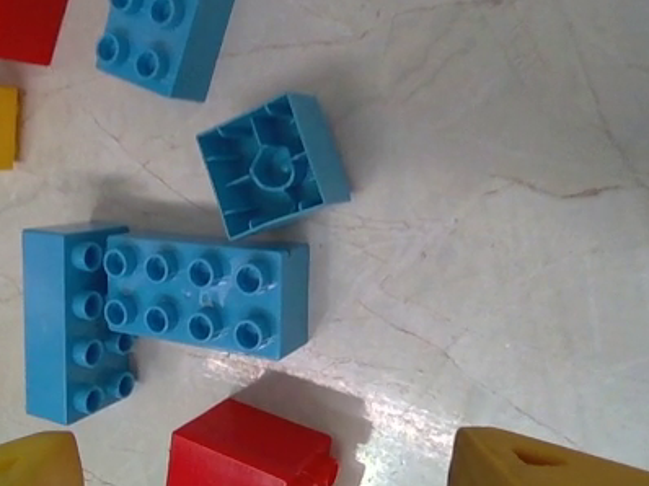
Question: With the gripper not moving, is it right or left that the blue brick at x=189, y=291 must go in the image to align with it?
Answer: right

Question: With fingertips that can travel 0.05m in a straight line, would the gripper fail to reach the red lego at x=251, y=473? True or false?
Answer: true

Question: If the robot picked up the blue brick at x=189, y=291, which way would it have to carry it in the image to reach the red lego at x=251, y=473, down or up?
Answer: down

